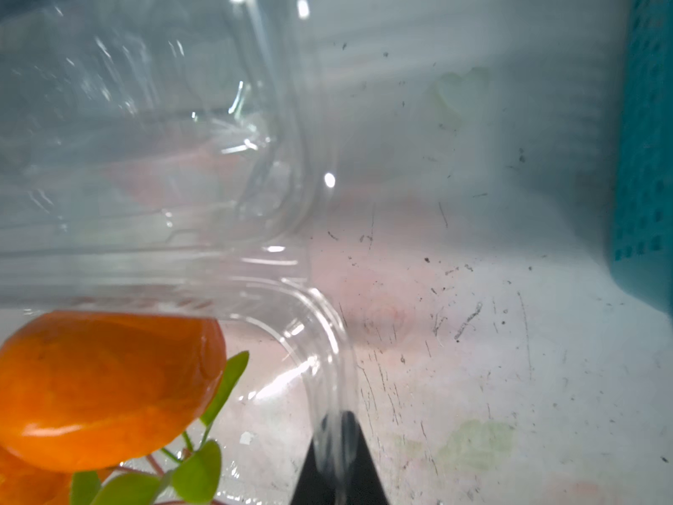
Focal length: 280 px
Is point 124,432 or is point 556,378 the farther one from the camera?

point 556,378

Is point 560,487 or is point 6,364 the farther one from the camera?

point 560,487

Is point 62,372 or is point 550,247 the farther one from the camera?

point 550,247

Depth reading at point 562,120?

7.7 in

